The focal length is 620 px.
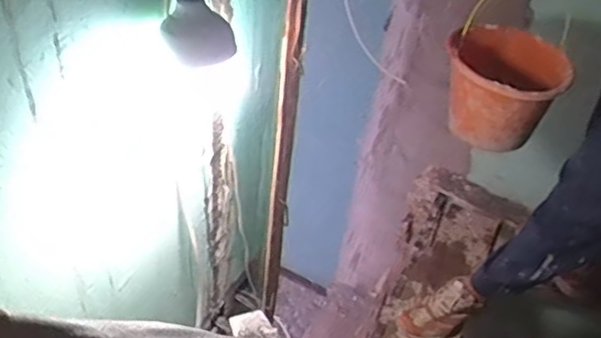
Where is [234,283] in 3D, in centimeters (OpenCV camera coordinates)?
(-15.2, 26.5, 142.6)

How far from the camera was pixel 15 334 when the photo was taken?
0.367 meters

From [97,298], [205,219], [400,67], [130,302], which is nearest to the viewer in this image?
[97,298]

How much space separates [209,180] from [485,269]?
91.3 centimetres

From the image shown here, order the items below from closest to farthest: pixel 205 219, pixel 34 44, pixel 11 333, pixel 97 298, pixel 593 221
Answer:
pixel 11 333 < pixel 34 44 < pixel 97 298 < pixel 205 219 < pixel 593 221

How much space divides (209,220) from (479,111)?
0.658 meters

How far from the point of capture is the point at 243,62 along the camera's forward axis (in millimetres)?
1042

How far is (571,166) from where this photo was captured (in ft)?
4.722

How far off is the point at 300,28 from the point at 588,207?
79.2cm

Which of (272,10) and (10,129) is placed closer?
(10,129)

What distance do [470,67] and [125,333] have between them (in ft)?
3.677

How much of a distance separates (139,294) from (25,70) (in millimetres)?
540

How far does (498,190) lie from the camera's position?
270.6 cm

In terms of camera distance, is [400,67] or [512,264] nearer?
[512,264]

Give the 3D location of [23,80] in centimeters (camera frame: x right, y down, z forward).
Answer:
(-27.7, -8.9, 61.6)

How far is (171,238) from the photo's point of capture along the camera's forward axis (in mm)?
1062

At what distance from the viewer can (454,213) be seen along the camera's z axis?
209.5cm

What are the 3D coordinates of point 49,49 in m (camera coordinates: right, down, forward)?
(-0.258, -0.123, 0.632)

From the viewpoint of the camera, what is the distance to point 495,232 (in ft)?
6.810

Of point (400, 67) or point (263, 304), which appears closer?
point (263, 304)

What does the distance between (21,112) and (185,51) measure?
0.202m

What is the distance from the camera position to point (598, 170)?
133.6cm

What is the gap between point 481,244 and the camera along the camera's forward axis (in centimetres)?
204.7
